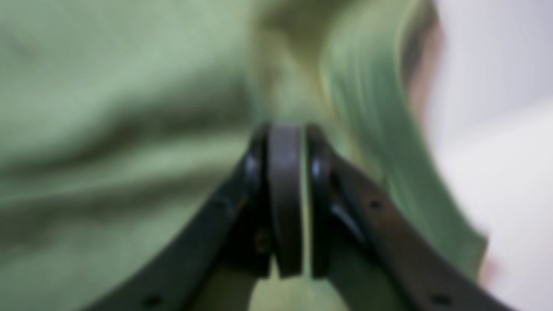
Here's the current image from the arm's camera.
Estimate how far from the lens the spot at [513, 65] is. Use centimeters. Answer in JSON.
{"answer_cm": 20.3}

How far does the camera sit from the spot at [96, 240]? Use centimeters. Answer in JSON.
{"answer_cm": 15.4}

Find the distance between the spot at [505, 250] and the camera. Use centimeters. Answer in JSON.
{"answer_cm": 16.9}

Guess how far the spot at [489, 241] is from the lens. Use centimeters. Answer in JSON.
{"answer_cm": 16.9}

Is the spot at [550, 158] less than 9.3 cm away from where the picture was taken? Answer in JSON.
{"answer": false}

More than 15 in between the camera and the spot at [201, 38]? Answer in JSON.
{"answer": false}

